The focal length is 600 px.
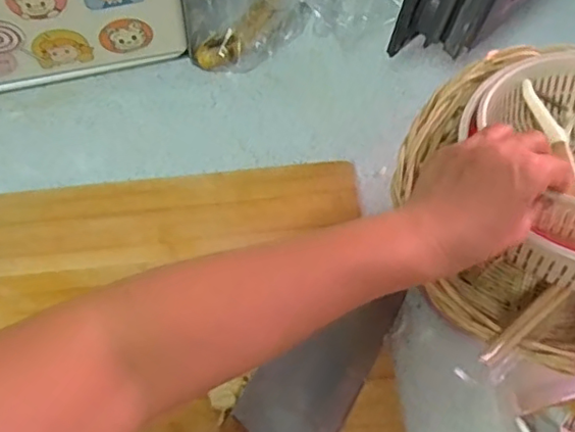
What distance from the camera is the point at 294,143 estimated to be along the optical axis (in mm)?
673

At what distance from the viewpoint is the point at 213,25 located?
2.207ft

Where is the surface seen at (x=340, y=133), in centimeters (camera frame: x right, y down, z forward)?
(5.8, -9.4, 68.0)

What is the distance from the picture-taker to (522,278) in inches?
21.43

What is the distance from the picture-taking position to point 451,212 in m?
0.379

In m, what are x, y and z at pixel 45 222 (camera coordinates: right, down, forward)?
(-0.248, 0.006, 0.597)

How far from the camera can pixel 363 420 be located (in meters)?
0.559

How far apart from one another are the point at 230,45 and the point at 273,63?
0.200 ft

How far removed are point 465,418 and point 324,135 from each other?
12.29 inches

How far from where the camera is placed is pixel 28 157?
65.4 cm

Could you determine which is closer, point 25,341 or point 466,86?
point 25,341

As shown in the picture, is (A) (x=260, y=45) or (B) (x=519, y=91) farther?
(A) (x=260, y=45)

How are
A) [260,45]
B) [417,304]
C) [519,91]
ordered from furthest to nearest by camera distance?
[260,45]
[417,304]
[519,91]

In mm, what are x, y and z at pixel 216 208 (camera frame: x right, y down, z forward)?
(-74, -8, 615)

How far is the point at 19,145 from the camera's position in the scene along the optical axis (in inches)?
25.79

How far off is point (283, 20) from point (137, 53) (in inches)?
7.16

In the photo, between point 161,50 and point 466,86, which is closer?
point 466,86

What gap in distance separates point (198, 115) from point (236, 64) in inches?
2.97

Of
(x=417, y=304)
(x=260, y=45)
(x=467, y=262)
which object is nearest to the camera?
(x=467, y=262)

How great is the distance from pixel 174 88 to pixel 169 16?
0.097m

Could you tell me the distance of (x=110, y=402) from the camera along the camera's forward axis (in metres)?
0.287

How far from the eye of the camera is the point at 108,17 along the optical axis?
0.585 metres
